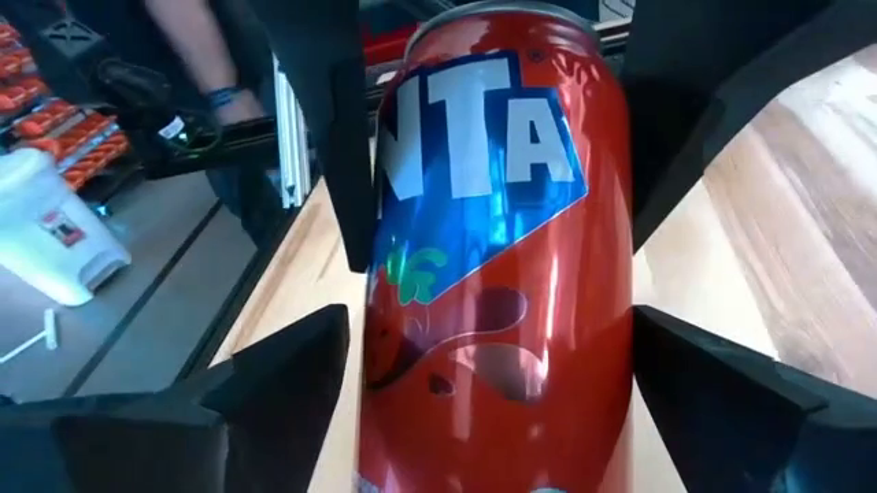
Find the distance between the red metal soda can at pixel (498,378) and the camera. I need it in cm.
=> approx. 8 cm
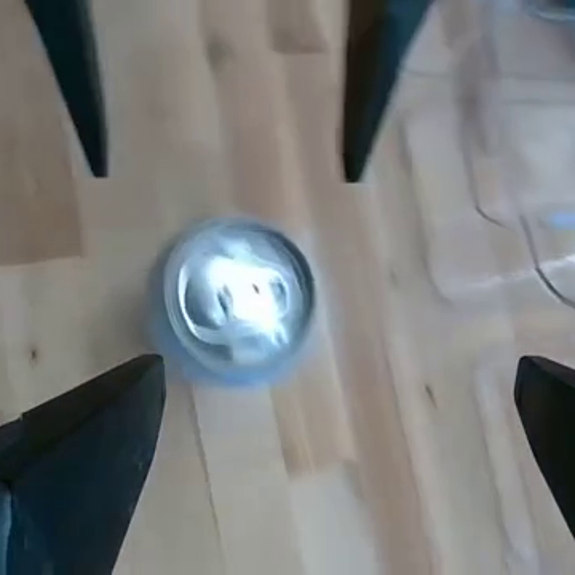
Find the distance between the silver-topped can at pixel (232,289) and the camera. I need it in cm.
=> approx. 18 cm
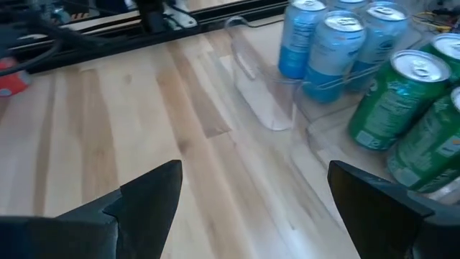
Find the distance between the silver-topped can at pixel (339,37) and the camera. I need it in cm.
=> approx. 30 cm
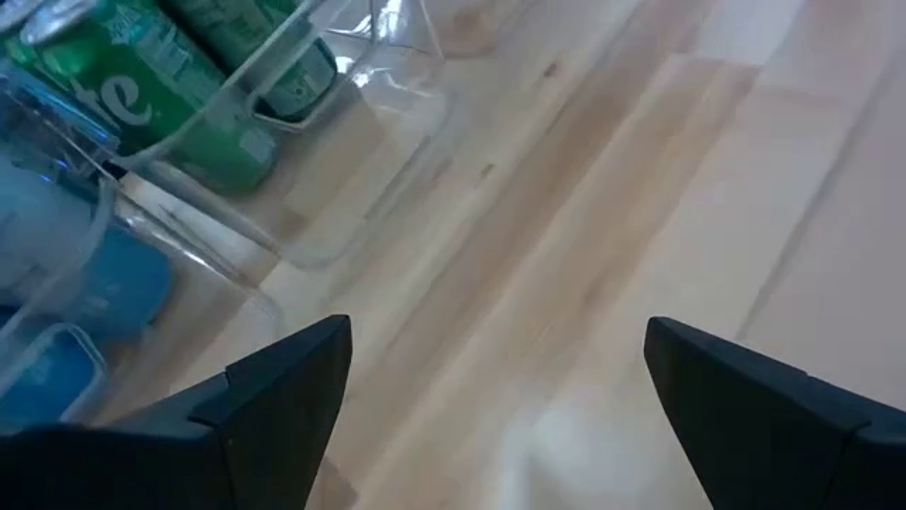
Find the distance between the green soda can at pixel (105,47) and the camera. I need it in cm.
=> approx. 22 cm
